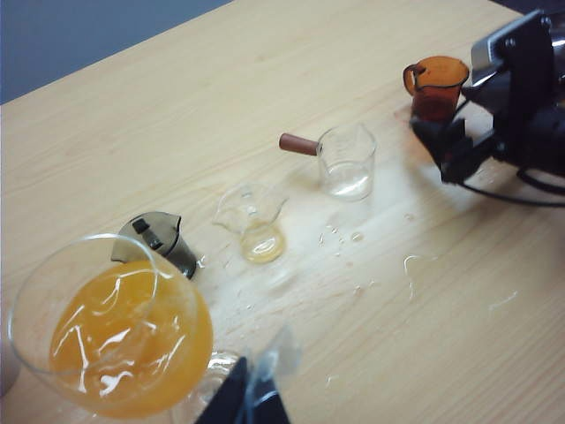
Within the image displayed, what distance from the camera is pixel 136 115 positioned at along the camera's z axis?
0.572 m

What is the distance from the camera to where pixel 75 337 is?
19.5 cm

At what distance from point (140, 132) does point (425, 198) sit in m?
0.380

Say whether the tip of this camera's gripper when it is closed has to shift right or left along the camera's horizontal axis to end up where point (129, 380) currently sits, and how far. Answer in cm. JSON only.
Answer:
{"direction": "left", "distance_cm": 6.2}

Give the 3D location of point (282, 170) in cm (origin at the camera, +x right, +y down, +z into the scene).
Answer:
(-0.8, -5.0, 47.1)

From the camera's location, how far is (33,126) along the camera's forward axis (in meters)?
0.589

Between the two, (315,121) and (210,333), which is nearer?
(210,333)

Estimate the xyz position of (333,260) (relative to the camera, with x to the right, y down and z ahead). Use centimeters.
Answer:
(4.2, 4.6, 39.2)

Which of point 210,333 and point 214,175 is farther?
point 214,175

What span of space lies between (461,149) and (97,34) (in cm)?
58.8

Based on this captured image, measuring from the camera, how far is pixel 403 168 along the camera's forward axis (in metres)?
0.448

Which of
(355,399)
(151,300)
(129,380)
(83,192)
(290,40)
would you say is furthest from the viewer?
(290,40)

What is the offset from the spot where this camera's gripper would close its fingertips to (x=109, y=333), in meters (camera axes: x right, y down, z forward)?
(-0.078, 0.020, 0.100)

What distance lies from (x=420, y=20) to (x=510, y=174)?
318 millimetres

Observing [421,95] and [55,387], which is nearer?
[55,387]

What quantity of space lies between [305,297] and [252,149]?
211 millimetres

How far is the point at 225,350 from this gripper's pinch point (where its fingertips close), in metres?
0.275

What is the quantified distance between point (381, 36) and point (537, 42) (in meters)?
0.317

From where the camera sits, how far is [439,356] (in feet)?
1.072

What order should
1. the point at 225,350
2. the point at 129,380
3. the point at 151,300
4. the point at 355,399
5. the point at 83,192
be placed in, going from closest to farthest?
the point at 129,380, the point at 151,300, the point at 355,399, the point at 225,350, the point at 83,192

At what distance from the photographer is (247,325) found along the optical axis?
0.364 m

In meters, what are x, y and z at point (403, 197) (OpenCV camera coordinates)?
(0.120, -0.017, 0.425)

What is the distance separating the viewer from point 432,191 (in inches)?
16.72

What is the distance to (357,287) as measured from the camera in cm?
37.1

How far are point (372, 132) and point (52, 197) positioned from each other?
1.316 feet

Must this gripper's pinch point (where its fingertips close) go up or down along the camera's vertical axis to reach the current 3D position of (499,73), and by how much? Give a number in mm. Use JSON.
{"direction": "up", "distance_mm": 154}

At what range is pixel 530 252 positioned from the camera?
1.212 ft
